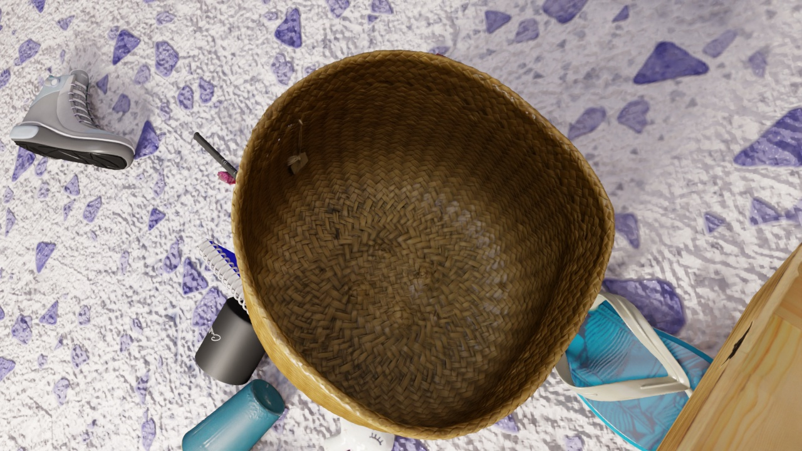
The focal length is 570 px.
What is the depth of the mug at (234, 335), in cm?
77.1
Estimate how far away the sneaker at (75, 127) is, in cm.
96.4
